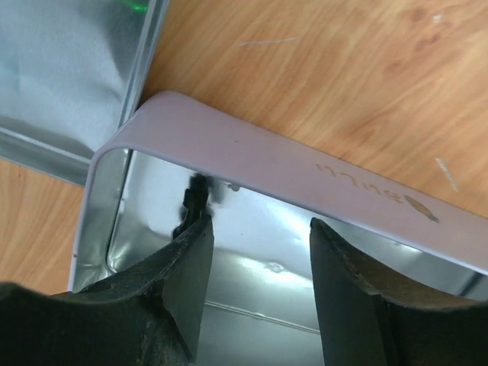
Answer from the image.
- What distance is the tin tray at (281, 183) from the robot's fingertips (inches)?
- That's about 1.9 in.
